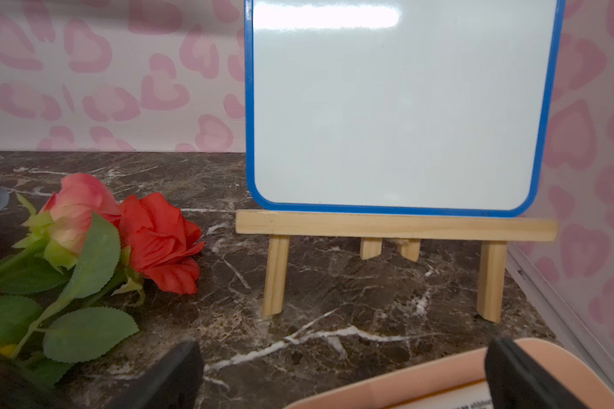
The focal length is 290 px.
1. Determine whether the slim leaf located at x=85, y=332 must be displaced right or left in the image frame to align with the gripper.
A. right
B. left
A
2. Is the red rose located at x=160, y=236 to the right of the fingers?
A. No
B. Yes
A
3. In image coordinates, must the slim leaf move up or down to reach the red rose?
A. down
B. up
B
